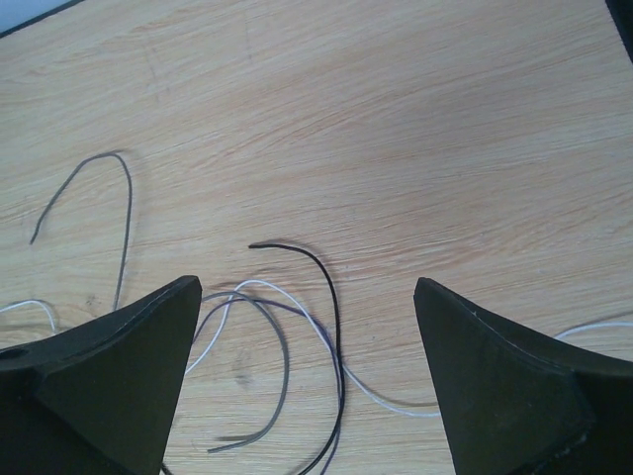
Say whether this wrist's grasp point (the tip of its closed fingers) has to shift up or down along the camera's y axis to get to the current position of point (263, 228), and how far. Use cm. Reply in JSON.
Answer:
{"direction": "up", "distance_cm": 2.7}

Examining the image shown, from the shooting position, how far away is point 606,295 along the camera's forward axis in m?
0.228

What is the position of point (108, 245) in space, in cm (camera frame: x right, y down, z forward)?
(-19.1, 0.5, 34.9)

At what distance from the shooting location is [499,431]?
0.278 feet

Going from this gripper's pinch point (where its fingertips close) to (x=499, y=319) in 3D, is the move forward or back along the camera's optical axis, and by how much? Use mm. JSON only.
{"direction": "back", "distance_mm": 48}

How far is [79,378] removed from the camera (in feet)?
0.237

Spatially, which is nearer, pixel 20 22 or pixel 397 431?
pixel 397 431

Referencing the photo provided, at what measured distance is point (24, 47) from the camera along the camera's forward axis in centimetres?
45.3

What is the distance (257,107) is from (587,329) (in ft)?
0.951

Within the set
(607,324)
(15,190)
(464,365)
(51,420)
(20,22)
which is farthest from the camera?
(20,22)

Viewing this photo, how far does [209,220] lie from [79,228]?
14.1cm

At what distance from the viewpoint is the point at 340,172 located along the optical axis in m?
0.297

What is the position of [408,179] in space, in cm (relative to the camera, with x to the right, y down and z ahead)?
(6.5, -4.3, 28.0)

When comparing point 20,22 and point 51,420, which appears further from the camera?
point 20,22

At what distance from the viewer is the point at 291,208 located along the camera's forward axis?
303mm

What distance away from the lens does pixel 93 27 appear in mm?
423

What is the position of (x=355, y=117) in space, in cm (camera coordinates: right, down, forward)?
(2.9, -9.6, 30.3)

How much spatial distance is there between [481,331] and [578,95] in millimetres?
243

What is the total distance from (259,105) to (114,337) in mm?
284

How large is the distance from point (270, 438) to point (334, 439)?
1.82 inches

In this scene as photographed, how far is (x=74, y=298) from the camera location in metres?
0.347

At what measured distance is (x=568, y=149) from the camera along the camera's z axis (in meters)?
0.252

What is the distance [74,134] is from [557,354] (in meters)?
0.455

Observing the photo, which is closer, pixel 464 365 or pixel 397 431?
pixel 464 365

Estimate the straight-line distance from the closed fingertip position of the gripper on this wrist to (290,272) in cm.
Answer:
14.3

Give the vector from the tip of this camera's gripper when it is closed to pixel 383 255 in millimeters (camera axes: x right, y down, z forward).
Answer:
(51, -7, 125)

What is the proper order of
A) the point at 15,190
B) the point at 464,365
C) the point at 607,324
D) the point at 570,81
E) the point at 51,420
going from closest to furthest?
the point at 51,420 → the point at 464,365 → the point at 607,324 → the point at 570,81 → the point at 15,190
